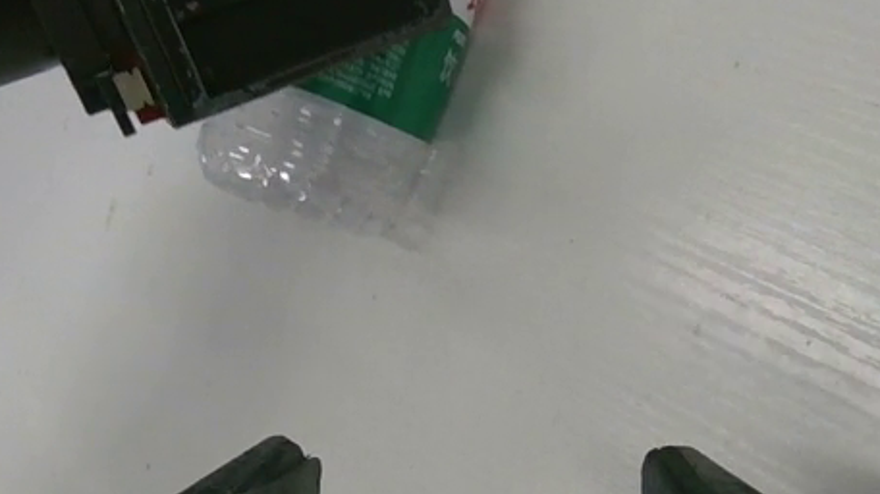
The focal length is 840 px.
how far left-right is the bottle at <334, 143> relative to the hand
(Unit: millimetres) left 44
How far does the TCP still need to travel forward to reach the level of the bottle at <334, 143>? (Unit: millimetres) 125
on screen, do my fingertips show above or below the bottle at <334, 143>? below
